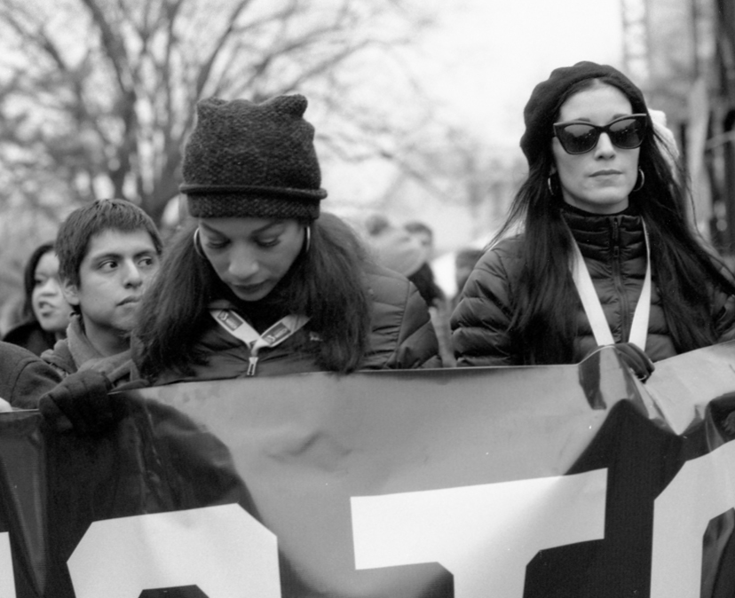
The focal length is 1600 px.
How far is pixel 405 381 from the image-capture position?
3100mm

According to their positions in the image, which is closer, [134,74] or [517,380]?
[517,380]

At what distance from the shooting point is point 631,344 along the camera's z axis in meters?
3.09

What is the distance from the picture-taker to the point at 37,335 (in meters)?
5.92

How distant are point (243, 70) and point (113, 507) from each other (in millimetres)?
21770

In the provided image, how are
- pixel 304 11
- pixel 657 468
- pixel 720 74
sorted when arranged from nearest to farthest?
1. pixel 657 468
2. pixel 720 74
3. pixel 304 11

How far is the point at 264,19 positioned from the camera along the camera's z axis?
24.0 m

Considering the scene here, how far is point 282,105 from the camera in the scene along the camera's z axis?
3.19 metres

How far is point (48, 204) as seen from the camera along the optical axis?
90.0ft

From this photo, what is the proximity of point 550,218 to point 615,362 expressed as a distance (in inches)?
20.6

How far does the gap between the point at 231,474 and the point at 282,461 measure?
0.10m

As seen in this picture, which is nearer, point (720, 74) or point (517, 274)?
point (517, 274)

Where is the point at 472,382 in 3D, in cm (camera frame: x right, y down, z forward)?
(20, 16, 308)

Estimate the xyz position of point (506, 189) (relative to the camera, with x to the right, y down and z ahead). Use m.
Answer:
(3.22, -2.54, 37.15)

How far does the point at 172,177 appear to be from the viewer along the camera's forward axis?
2439 cm

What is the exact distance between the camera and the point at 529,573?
9.81 ft

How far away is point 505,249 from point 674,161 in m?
0.49

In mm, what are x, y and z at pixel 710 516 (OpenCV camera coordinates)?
(645, 410, 2984)

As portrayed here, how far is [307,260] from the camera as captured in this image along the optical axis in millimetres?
3225

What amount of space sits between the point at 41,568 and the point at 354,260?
2.85 ft

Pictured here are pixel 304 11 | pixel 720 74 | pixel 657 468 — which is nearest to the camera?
pixel 657 468

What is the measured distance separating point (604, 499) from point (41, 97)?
23.3m

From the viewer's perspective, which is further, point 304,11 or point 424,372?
point 304,11
